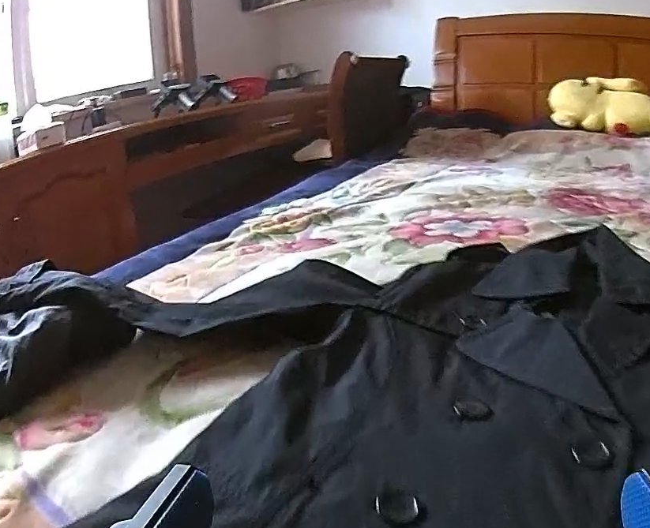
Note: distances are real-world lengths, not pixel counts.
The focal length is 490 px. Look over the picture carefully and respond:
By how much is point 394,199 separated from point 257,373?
0.621m

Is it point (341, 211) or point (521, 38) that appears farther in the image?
point (521, 38)

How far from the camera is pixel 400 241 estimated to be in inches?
29.33

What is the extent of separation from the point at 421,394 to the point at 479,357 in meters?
0.066

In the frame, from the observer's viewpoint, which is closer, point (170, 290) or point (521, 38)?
point (170, 290)

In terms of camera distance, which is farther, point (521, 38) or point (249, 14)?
point (249, 14)

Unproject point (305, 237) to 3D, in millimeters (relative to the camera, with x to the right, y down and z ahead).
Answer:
(-33, -45, 820)

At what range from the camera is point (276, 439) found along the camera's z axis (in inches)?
13.07

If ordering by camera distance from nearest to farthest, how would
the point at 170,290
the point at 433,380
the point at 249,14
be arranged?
the point at 433,380
the point at 170,290
the point at 249,14

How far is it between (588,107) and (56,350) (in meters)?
1.524

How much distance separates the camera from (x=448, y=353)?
388mm

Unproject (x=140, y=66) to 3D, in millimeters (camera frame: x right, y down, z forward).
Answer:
(-752, -784, 1742)

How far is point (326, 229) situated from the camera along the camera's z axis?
85.2 centimetres

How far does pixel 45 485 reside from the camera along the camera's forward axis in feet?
1.010

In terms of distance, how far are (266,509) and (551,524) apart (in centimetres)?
16.7

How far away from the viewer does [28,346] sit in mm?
426

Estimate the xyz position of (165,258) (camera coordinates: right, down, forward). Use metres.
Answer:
(-0.276, -0.015, 0.819)

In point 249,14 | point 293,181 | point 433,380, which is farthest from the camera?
point 249,14

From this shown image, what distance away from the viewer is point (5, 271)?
3.253 feet

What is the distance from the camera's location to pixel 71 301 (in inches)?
19.10

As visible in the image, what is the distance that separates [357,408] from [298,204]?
2.421ft

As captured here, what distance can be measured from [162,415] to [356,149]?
1.155 meters

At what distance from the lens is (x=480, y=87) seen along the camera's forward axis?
5.588 feet
